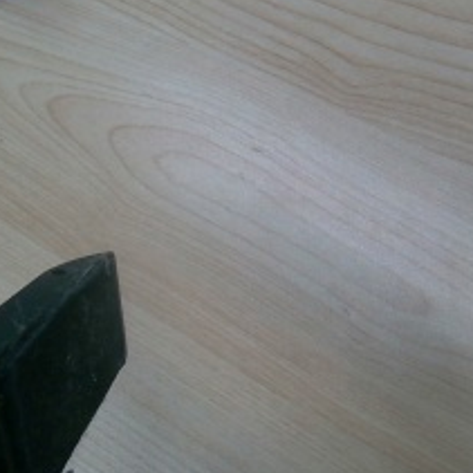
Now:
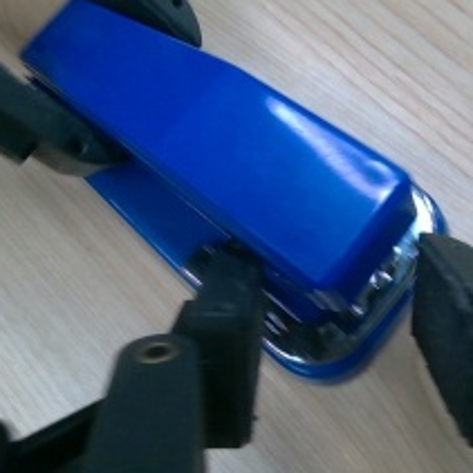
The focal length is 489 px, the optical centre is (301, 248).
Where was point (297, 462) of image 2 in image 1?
[38, 224]
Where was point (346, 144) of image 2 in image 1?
out of view
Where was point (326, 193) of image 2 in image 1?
out of view
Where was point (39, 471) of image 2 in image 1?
on the gripper
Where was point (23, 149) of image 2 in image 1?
moved
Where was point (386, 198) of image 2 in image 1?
out of view
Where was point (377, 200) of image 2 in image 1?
out of view
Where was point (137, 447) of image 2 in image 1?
on the gripper
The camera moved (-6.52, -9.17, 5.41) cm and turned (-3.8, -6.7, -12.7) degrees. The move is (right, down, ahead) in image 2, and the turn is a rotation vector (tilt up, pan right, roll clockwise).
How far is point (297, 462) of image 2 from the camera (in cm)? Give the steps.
In image 1: (38, 224)
Lens distortion: small
Corrected for the turn = (38, 224) rotated by (3.8, 6.7, 12.7) degrees = (120, 145)
Parallax in y = 145 - 462 = -317 px
Pixels from centre = 145 - 248 = -103 px
Depth = (focal length * move down - pixels from centre * move ahead) / parallax = (489 * (-9.17) - (-103) * 5.41) / (-317) = (-4484.13 - (-557.23)) / (-317) = -3926.9 / (-317) = 12.4 cm
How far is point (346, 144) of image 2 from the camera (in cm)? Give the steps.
In image 1: out of view, so can't triangulate
Depth ≈ 6.6 cm
